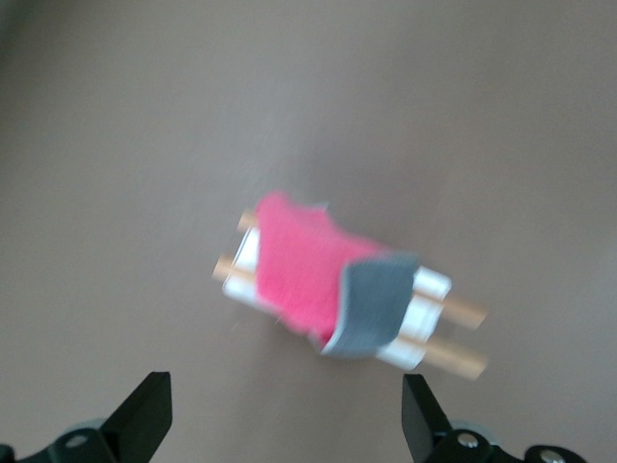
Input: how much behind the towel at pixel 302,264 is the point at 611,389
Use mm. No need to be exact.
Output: approx. 151mm
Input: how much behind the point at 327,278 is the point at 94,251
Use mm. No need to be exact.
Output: approx. 115mm
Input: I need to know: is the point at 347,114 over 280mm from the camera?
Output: yes
